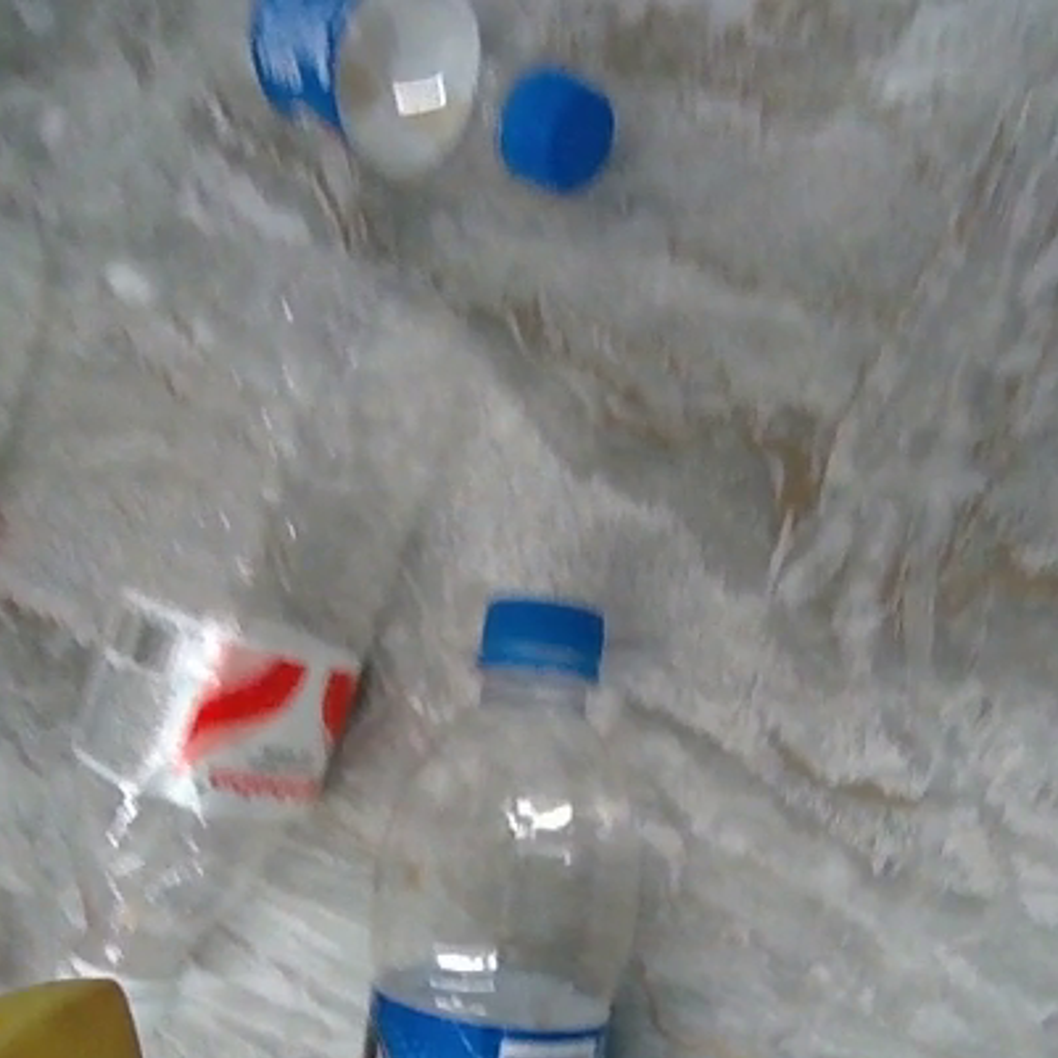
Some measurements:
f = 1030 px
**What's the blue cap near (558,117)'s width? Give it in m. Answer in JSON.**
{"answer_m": 0.031}

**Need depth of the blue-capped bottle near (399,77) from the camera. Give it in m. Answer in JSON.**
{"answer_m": 0.296}

